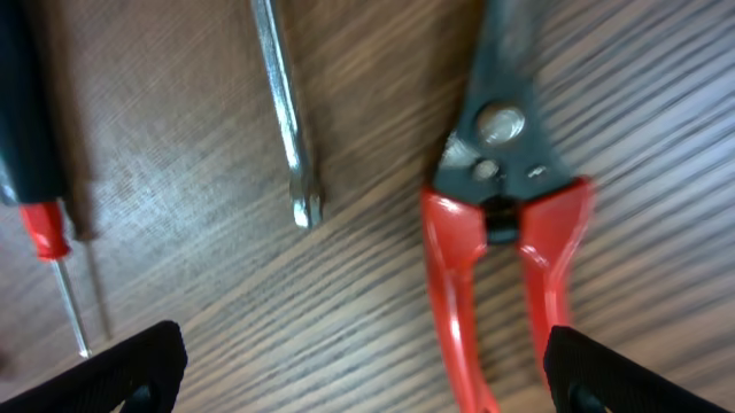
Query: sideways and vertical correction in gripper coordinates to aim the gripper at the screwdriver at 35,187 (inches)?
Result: 4.4in left; 1.0in up
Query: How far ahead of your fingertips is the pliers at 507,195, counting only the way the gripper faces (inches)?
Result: 1.3in
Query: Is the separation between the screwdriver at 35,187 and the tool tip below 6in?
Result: yes
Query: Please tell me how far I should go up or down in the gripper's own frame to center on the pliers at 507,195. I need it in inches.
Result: 1.1in up
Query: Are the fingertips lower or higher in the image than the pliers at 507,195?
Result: lower
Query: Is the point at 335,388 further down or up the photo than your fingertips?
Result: down
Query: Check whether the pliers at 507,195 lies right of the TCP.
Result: yes
